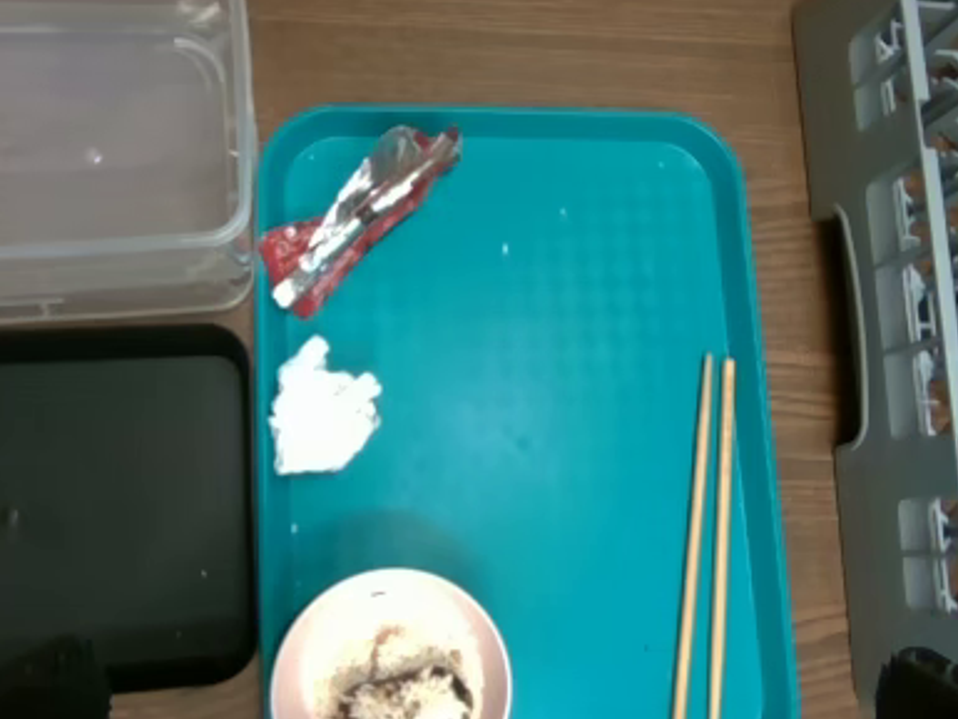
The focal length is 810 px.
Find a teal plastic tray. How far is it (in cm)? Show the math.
Position in the image: (533, 312)
Edge pixels: (258, 474), (770, 447)
Span in pixels = √((770 - 258)² + (474 - 447)²) = 513 px
Physical span ≈ 30.4 cm
Distance from the camera = focal length × physical span / span in pixels = 810 × 30.4 / 513 = 48.0 cm
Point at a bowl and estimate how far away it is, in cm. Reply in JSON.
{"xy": [389, 600], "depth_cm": 43.1}
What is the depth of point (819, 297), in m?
0.534
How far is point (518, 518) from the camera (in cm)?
47.6
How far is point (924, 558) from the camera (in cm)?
44.2
